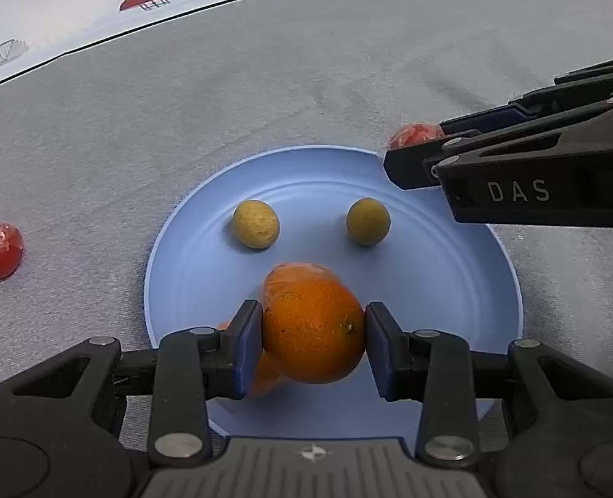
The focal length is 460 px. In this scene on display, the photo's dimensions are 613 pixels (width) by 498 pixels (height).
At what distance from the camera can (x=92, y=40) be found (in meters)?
0.396

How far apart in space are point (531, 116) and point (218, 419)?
194 millimetres

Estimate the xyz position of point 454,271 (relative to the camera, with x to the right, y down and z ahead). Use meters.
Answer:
(0.089, 0.015, 0.269)

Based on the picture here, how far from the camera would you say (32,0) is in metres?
0.394

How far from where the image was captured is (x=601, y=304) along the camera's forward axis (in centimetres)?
25.9

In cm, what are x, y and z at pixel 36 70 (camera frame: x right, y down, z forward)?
(-26.2, -16.5, 36.2)

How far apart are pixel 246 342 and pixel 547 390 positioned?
0.072 m

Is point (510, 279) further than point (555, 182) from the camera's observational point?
Yes

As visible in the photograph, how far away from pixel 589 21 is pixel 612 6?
0.602 ft

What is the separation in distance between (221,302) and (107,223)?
0.096m

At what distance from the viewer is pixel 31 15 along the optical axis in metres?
0.396

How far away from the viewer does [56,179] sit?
11.42 inches

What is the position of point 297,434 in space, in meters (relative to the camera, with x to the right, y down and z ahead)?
(-0.005, 0.088, 0.206)

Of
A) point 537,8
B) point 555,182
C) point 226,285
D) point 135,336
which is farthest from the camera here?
point 537,8

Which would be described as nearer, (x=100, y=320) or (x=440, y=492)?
(x=440, y=492)

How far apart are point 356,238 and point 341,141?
9.7cm

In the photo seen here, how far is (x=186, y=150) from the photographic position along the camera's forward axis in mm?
317

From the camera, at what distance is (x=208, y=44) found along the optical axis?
0.401 metres

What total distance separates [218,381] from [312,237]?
0.596 ft

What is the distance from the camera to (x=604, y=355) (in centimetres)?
23.7

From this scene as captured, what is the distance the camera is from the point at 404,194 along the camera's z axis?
0.291m

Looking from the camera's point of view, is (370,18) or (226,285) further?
(370,18)

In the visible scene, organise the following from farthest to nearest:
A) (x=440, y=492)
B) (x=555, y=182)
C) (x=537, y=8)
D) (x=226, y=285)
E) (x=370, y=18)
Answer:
(x=537, y=8), (x=370, y=18), (x=226, y=285), (x=555, y=182), (x=440, y=492)
